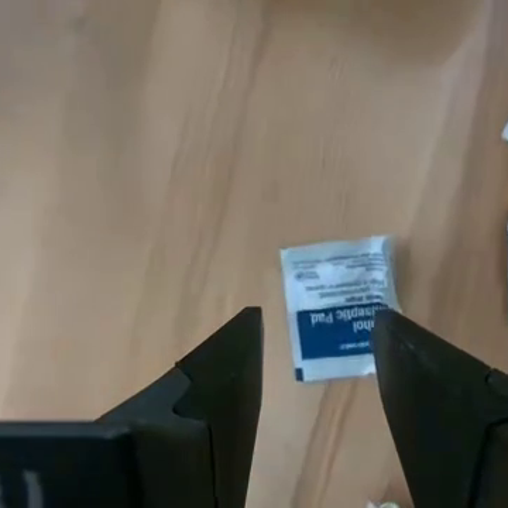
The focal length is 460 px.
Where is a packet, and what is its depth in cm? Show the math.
Pixel: (339, 273)
Opposite edges: (335, 242), (350, 375)
Size in the image = sqrt((350 - 335)**2 + (375 - 242)**2) = 134 px
Actual size ~ 4.9 cm
Distance = focal length * actual size / size in the image = 460 * 4.9 / 134 = 16.8 cm
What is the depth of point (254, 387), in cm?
9.1
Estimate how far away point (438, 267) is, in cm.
15.8
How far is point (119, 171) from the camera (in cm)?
17.2
